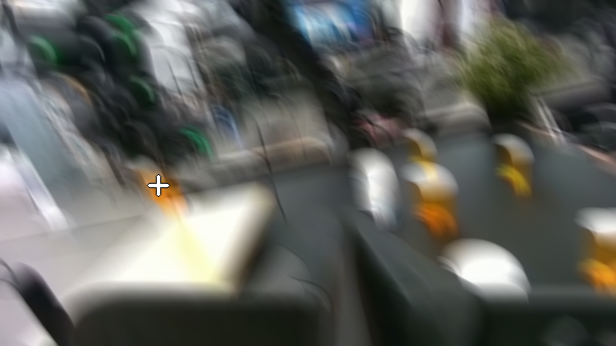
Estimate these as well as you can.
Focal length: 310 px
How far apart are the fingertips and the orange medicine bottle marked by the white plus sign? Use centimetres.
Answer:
Approximately 43 cm.
